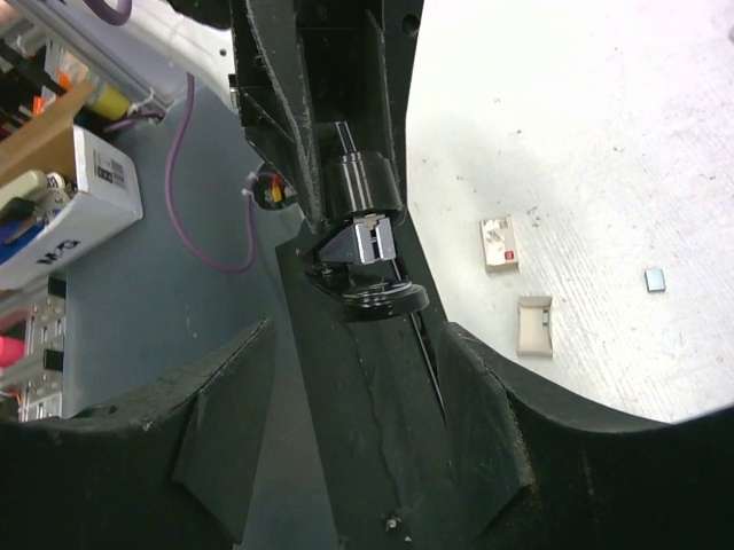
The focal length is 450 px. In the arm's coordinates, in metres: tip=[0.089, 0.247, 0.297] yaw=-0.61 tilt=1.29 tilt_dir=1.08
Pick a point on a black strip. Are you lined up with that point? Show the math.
Black strip: pixel (367, 437)
Going straight down, the gripper lands at: (490, 412)
Offset right in the image ≈ -0.119 m
Offset up in the image ≈ -0.018 m
Image right, in the arm's axes = (cos(yaw), sin(yaw)) = (cos(-0.61), sin(-0.61)) = (0.820, -0.573)
Image up, in the arm's axes = (-sin(yaw), cos(yaw)) = (0.573, 0.820)
Move = offset right × image right + offset up × image up = -0.119 × (0.820, -0.573) + (-0.018) × (0.573, 0.820) = (-0.108, 0.053) m
Target = tip + move = (0.089, 0.247) + (-0.108, 0.053) = (-0.019, 0.300) m
Length of the move = √((-0.108)² + 0.053²) = 0.120 m
Lined up (within 0.02 m)? 0.120 ≥ 0.02, so no
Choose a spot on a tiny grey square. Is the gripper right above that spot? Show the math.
Tiny grey square: pixel (656, 279)
Going straight down, the gripper lands at: (490, 412)
Offset right in the image ≈ 0.153 m
Offset up in the image ≈ 0.103 m
Image right, in the arm's axes = (cos(yaw), sin(yaw)) = (cos(-0.61), sin(-0.61)) = (0.820, -0.573)
Image up, in the arm's axes = (-sin(yaw), cos(yaw)) = (0.573, 0.820)
Move = offset right × image right + offset up × image up = 0.153 × (0.820, -0.573) + 0.103 × (0.573, 0.820) = (0.184, -0.003) m
Target = tip + move = (0.089, 0.247) + (0.184, -0.003) = (0.273, 0.244) m
Length of the move = √(0.184² + (-0.003)²) = 0.184 m
Lined up (within 0.02 m)? 0.184 ≥ 0.02, so no
